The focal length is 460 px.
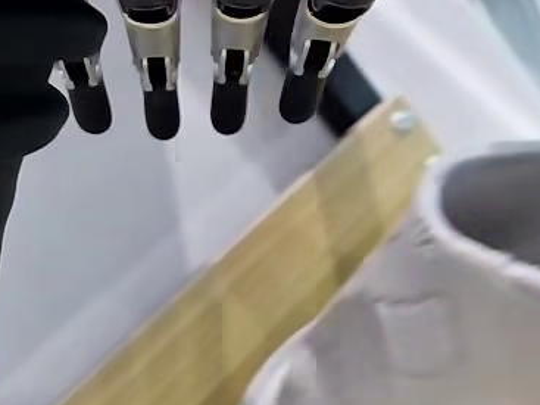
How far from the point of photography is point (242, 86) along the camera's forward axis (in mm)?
157

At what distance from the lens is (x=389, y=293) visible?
5.08 inches

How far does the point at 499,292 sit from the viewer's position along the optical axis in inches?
4.42

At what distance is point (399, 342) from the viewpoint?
130mm

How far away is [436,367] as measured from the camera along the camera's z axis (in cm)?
12.7

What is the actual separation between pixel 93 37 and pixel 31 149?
0.057 feet

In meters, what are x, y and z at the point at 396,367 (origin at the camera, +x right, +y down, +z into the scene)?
(0.034, 0.045, 0.133)

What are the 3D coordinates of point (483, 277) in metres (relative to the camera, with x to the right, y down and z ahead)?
(0.047, 0.017, 0.112)

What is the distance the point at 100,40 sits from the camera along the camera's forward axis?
0.063 meters

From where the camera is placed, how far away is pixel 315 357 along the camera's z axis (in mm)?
153

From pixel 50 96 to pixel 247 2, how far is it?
73 millimetres

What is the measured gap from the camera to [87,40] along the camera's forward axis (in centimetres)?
5.9

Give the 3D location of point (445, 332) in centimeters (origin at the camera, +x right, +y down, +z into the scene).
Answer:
(4.2, 3.2, 12.3)

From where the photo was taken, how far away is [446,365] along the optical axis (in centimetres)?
12.6

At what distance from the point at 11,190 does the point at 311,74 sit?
10.6 cm
